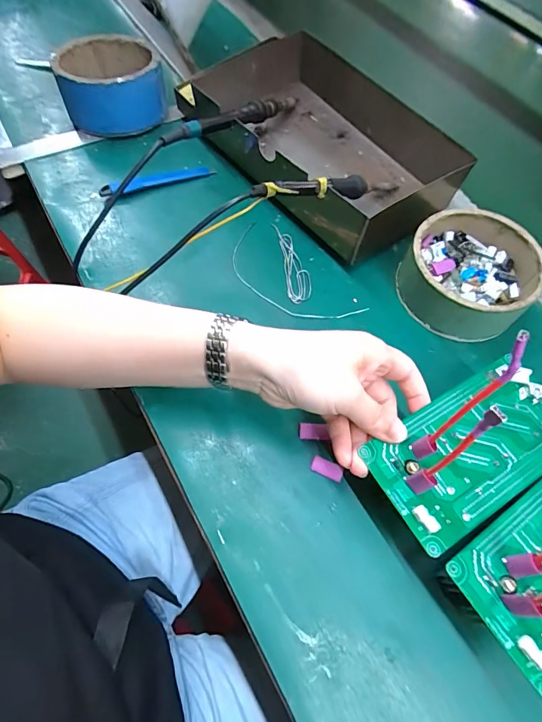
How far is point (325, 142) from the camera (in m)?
0.43
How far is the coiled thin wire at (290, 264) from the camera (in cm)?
41.6
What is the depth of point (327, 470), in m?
0.32
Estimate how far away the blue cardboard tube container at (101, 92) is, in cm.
50.4
